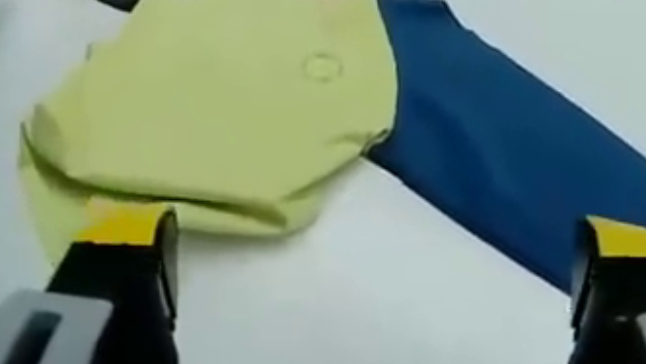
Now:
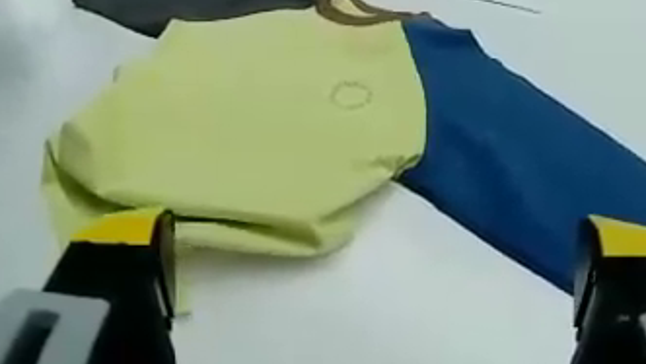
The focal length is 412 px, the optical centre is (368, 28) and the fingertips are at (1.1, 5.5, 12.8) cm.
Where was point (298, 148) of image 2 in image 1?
[266, 124]
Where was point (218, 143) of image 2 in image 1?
[188, 119]
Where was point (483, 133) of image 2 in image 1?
[455, 107]
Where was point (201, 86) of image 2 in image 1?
[171, 61]
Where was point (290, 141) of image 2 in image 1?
[259, 116]
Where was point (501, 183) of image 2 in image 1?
[471, 160]
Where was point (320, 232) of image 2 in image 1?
[285, 210]
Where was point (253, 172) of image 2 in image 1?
[221, 149]
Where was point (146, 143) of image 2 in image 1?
[117, 121]
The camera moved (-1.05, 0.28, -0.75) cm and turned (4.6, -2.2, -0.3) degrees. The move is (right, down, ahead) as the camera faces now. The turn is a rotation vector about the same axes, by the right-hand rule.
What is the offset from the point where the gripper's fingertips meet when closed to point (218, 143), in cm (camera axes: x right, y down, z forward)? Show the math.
In image 1: (188, 119)
Lens distortion: too large to triangulate
Depth ≈ 26.2 cm
Right of the camera ≈ -10.3 cm
Down from the camera ≈ 7.9 cm
Offset = (right, down, depth) - fingertips = (-10.3, 7.9, 26.2) - (1.1, 5.5, 12.8) = (-11.4, 2.4, 13.4) cm
Between the fingers? no
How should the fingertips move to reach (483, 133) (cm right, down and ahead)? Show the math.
In image 1: (455, 107)
Lens distortion: too large to triangulate
Depth ≈ 26.7 cm
Right of the camera ≈ 7.8 cm
Down from the camera ≈ 7.2 cm
Offset = (right, down, depth) - fingertips = (7.8, 7.2, 26.7) - (1.1, 5.5, 12.8) = (6.7, 1.7, 13.9) cm
Between the fingers? no
